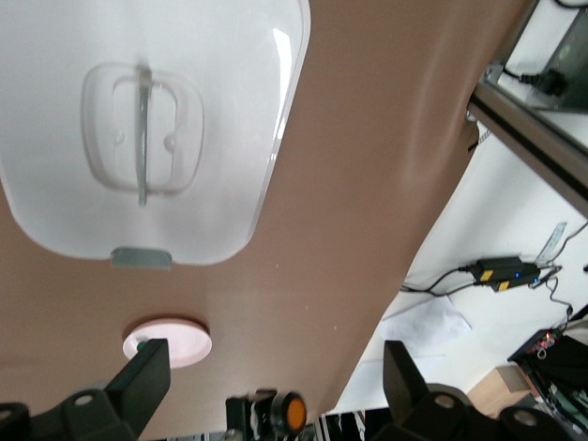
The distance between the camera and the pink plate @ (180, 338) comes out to 79 cm.
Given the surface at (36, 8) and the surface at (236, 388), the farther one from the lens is the surface at (236, 388).
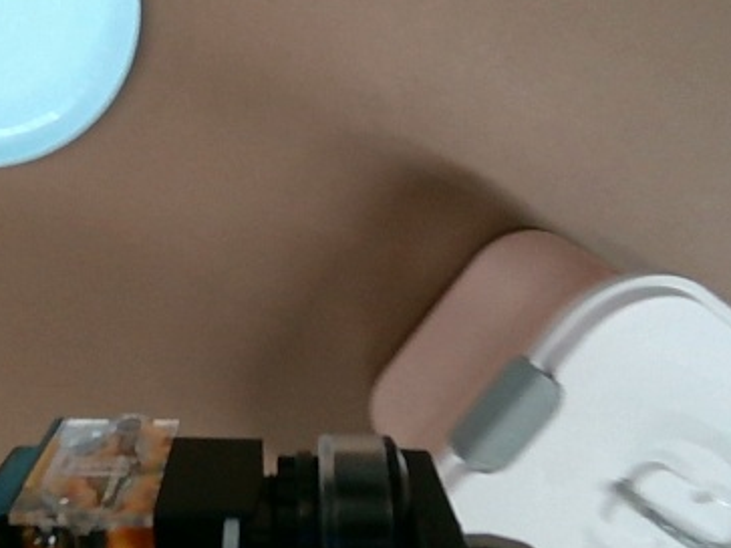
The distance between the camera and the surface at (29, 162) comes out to 45 cm.
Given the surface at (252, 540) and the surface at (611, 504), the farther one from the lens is the surface at (611, 504).
